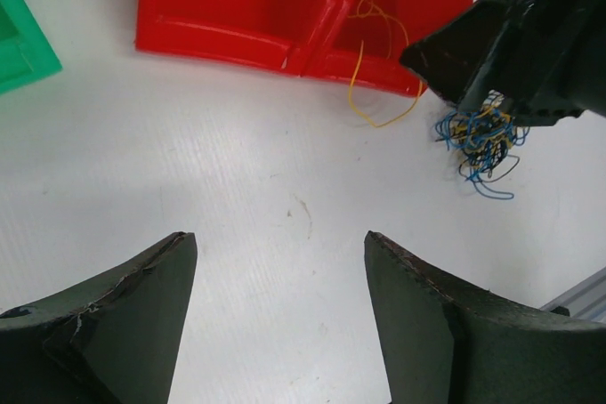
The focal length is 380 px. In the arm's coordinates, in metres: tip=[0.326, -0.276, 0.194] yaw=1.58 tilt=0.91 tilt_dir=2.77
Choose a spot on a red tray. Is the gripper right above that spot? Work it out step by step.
Red tray: pixel (226, 30)
Where the gripper would land: (185, 207)
Gap right in the picture ≈ 0.017 m
Gap up in the picture ≈ 0.123 m
Picture right, in the arm's axes = (cos(yaw), sin(yaw)) = (cos(1.58), sin(1.58)) = (-0.009, 1.000)
Picture up, in the arm's axes = (-sin(yaw), cos(yaw)) = (-1.000, -0.009)
Move = gap right * picture right + gap up * picture up = 0.017 * (-0.009, 1.000) + 0.123 * (-1.000, -0.009) = (-0.123, 0.016) m
New position = tip + move = (0.326, -0.276) + (-0.123, 0.016) = (0.203, -0.260) m
Length of the move = sqrt((-0.123)^2 + 0.016^2) = 0.124 m
Lined up (within 0.02 m)? 0.124 >= 0.02, so no
